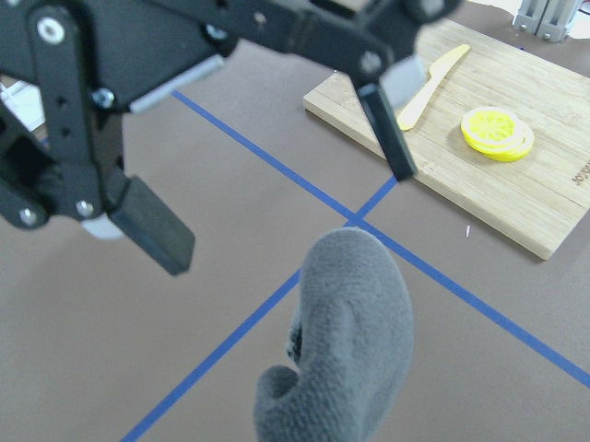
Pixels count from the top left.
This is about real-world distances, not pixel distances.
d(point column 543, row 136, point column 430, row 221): 160 millimetres.
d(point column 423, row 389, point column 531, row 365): 91 millimetres.
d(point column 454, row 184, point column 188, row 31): 389 millimetres.
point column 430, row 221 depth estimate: 435 millimetres.
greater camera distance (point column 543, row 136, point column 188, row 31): Point column 543, row 136.
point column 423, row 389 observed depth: 351 millimetres.
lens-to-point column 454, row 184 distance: 440 millimetres.
